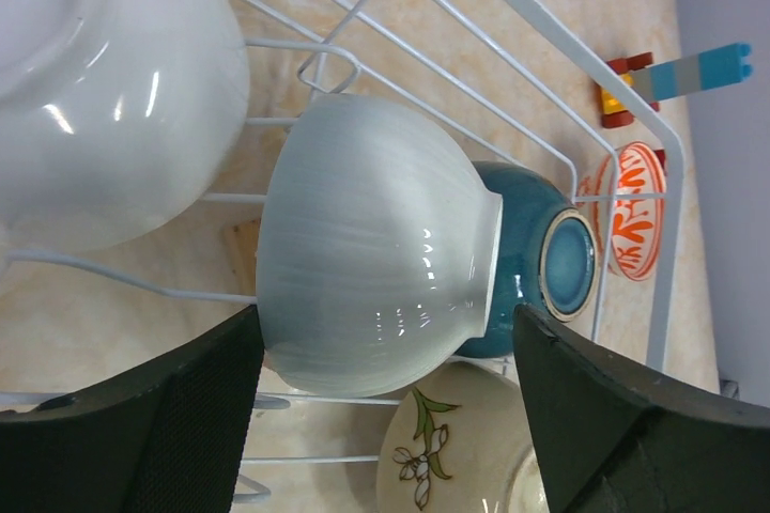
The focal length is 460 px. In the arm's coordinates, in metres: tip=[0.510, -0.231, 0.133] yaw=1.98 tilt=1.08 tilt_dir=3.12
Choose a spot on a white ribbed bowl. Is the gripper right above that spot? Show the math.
White ribbed bowl: pixel (378, 279)
Spot straight below the gripper: (389, 316)
Gap right in the image: about -0.017 m
Gap up in the image: about 0.011 m
Image right, in the arm's axes = (cos(yaw), sin(yaw)) = (cos(1.98), sin(1.98)) = (-0.398, 0.917)
Image up, in the arm's axes = (-sin(yaw), cos(yaw)) = (-0.917, -0.398)
Move = gap right * image right + gap up * image up = -0.017 * (-0.398, 0.917) + 0.011 * (-0.917, -0.398) = (-0.003, -0.020) m
New position = tip + move = (0.510, -0.231) + (-0.003, -0.020) = (0.507, -0.251) m
Distance to move = sqrt((-0.003)^2 + (-0.020)^2) = 0.02022 m
Lined up (within 0.02 m)? 0.02022 >= 0.02, so no
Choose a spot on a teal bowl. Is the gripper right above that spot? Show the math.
Teal bowl: pixel (550, 257)
Spot straight below the gripper: (389, 316)
Gap right in the image: about 0.117 m
Gap up in the image: about 0.024 m
Image right, in the arm's axes = (cos(yaw), sin(yaw)) = (cos(1.98), sin(1.98)) = (-0.398, 0.917)
Image up, in the arm's axes = (-sin(yaw), cos(yaw)) = (-0.917, -0.398)
Move = gap right * image right + gap up * image up = 0.117 * (-0.398, 0.917) + 0.024 * (-0.917, -0.398) = (-0.069, 0.098) m
New position = tip + move = (0.510, -0.231) + (-0.069, 0.098) = (0.441, -0.133) m
Distance to move = sqrt((-0.069)^2 + 0.098^2) = 0.120 m
Lined up (within 0.02 m)? 0.120 >= 0.02, so no
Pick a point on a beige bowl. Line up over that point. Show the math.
Beige bowl: pixel (462, 461)
Spot straight below the gripper: (389, 316)
Gap right in the image: about 0.076 m
Gap up in the image: about -0.074 m
Image right, in the arm's axes = (cos(yaw), sin(yaw)) = (cos(1.98), sin(1.98)) = (-0.398, 0.917)
Image up, in the arm's axes = (-sin(yaw), cos(yaw)) = (-0.917, -0.398)
Move = gap right * image right + gap up * image up = 0.076 * (-0.398, 0.917) + (-0.074) * (-0.917, -0.398) = (0.038, 0.099) m
New position = tip + move = (0.510, -0.231) + (0.038, 0.099) = (0.548, -0.132) m
Distance to move = sqrt(0.038^2 + 0.099^2) = 0.106 m
Lined up already (within 0.02 m)? 0.106 >= 0.02, so no
